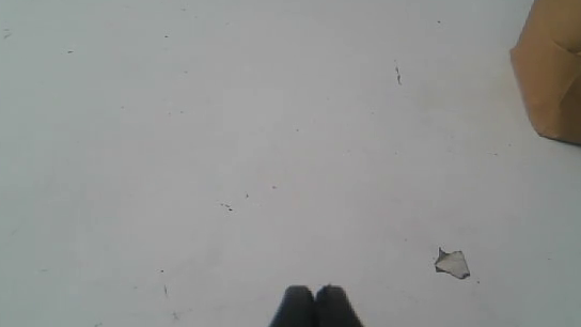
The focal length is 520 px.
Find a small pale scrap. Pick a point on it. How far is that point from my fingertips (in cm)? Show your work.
Where the fingertips would meet: at (314, 324), depth ≈ 12.0 cm
Small pale scrap: at (452, 264), depth ≈ 30.8 cm
Ahead = object depth - fingertip depth = 30.8 - 12.0 = 18.8 cm
Right of the fingertips ≈ 8.3 cm
Down from the fingertips ≈ 1.5 cm
Distance = √(ahead² + right² + down²) = √(18.8² + 8.3² + 1.5²) = 20.6 cm
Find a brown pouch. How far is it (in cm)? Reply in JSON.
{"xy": [580, 56], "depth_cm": 36.9}
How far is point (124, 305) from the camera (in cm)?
25.6
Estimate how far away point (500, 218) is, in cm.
34.4
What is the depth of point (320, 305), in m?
0.105
